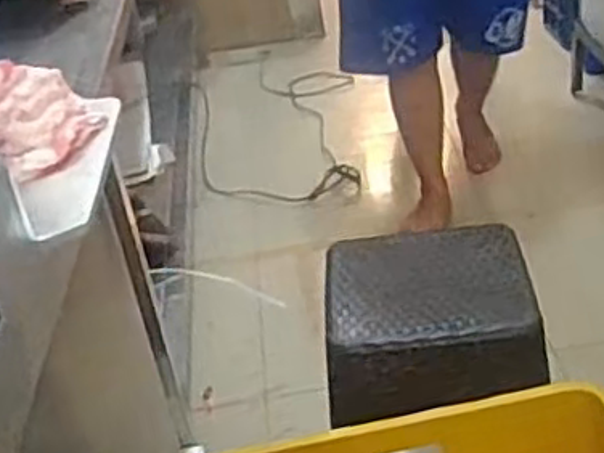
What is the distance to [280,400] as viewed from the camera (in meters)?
1.88

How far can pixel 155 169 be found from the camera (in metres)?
2.25

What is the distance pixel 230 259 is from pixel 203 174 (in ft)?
1.16

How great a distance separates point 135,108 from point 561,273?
43.40 inches

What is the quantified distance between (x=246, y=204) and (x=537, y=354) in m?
1.41

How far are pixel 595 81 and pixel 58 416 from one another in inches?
83.30

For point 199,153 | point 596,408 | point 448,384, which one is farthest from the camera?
point 199,153

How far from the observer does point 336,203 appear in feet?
8.25

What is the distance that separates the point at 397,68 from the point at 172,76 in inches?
32.28

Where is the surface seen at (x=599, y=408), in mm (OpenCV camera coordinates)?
(330, 202, 1036)

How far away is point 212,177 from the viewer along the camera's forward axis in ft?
8.65

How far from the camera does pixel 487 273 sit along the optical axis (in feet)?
4.12

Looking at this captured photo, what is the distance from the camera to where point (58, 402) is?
1.18 meters

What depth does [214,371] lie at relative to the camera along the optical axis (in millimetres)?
1994

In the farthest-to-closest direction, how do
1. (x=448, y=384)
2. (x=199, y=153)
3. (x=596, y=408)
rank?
(x=199, y=153), (x=448, y=384), (x=596, y=408)

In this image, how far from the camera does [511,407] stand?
1.05m

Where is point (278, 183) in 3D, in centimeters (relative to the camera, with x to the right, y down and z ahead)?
(-5.8, -11.0, 260.3)

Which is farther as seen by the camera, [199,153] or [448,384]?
[199,153]

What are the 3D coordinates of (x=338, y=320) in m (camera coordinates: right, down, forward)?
(0.049, 0.125, 1.275)

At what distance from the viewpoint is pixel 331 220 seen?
2.43m

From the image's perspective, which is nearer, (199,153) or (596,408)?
(596,408)

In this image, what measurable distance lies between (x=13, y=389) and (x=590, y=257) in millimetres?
1762
